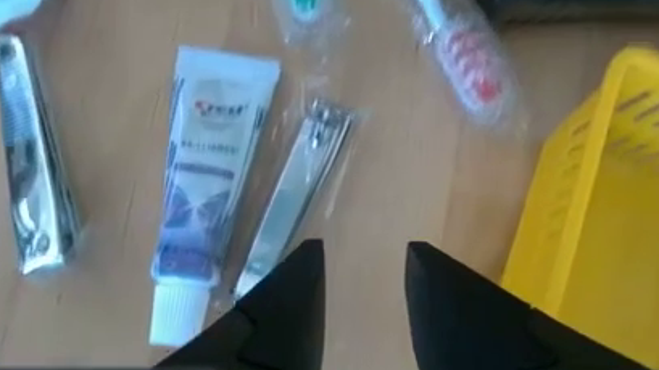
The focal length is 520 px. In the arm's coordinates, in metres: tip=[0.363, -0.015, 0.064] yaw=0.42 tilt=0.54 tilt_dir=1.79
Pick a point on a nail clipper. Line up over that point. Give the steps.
Nail clipper: at (292, 193)
Spot straight below the gripper: (326, 263)
Gap right in the picture ≈ -0.013 m
Gap up in the picture ≈ 0.023 m
Picture right, in the arm's axes = (cos(yaw), sin(yaw)) = (cos(0.42), sin(0.42)) = (0.913, 0.408)
Picture up, in the arm's axes = (-sin(yaw), cos(yaw)) = (-0.408, 0.913)
Move = gap right × picture right + gap up × picture up = -0.013 × (0.913, 0.408) + 0.023 × (-0.408, 0.913) = (-0.021, 0.016) m
Target = tip + move = (0.363, -0.015) + (-0.021, 0.016) = (0.342, 0.001) m
Distance to move = √((-0.021)² + 0.016²) = 0.026 m
Already lined up (within 0.02 m)? 0.026 ≥ 0.02, so no
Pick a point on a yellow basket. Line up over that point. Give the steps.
Yellow basket: at (646, 193)
Spot straight below the gripper: (326, 263)
Gap right in the picture ≈ 0.125 m
Gap up in the picture ≈ 0.026 m
Picture right, in the arm's axes = (cos(yaw), sin(yaw)) = (cos(0.42), sin(0.42)) = (0.913, 0.408)
Picture up, in the arm's axes = (-sin(yaw), cos(yaw)) = (-0.408, 0.913)
Move = gap right × picture right + gap up × picture up = 0.125 × (0.913, 0.408) + 0.026 × (-0.408, 0.913) = (0.104, 0.075) m
Target = tip + move = (0.363, -0.015) + (0.104, 0.075) = (0.467, 0.060) m
Distance to move = √(0.104² + 0.075²) = 0.128 m
Already lined up (within 0.02 m)? 0.128 ≥ 0.02, so no
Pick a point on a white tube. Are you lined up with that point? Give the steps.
White tube: at (205, 171)
Spot straight below the gripper: (326, 263)
Gap right in the picture ≈ -0.041 m
Gap up in the picture ≈ 0.028 m
Picture right, in the arm's axes = (cos(yaw), sin(yaw)) = (cos(0.42), sin(0.42)) = (0.913, 0.408)
Picture up, in the arm's axes = (-sin(yaw), cos(yaw)) = (-0.408, 0.913)
Move = gap right × picture right + gap up × picture up = -0.041 × (0.913, 0.408) + 0.028 × (-0.408, 0.913) = (-0.049, 0.009) m
Target = tip + move = (0.363, -0.015) + (-0.049, 0.009) = (0.314, -0.006) m
Distance to move = √((-0.049)² + 0.009²) = 0.050 m
Lined up (within 0.02 m)? 0.050 ≥ 0.02, so no
